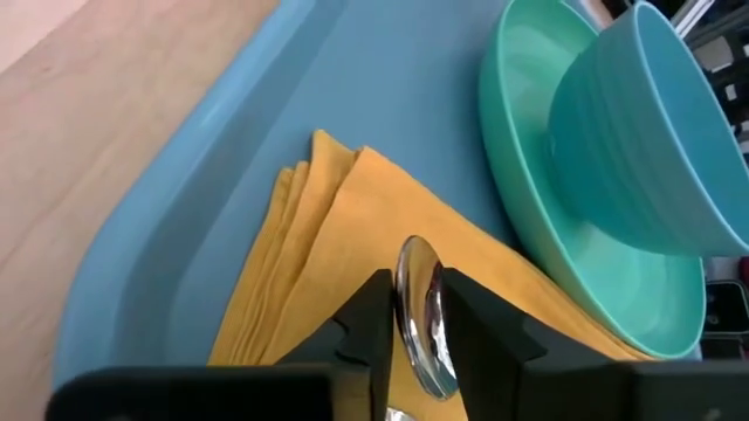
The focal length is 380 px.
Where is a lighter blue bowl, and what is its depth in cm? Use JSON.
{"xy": [653, 176], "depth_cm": 17.5}
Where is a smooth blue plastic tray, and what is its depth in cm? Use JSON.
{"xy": [355, 68], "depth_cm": 18.1}
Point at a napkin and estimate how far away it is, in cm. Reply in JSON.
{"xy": [342, 220], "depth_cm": 13.1}
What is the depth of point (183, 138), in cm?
10.3
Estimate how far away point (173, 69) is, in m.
0.127
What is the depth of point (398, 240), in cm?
14.0
